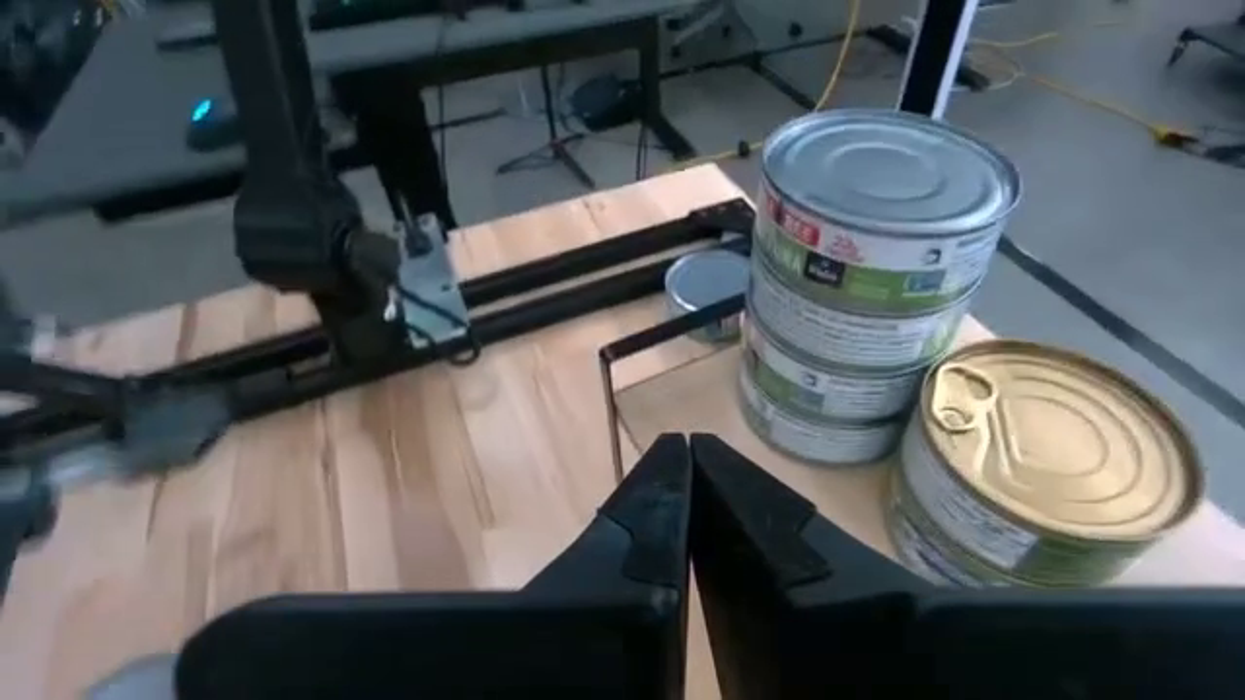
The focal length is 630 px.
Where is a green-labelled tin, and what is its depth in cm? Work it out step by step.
Location: (888, 197)
Edge pixels: (760, 200), (1002, 225)
Span in the image = sqrt((1002 - 760)^2 + (225 - 200)^2) = 243 px
Physical span ≈ 7.7 cm
Distance = focal length * physical span / span in the image = 630 * 7.7 / 243 = 20.0 cm
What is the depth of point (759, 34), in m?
3.25
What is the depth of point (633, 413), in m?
0.31
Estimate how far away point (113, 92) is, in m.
0.82
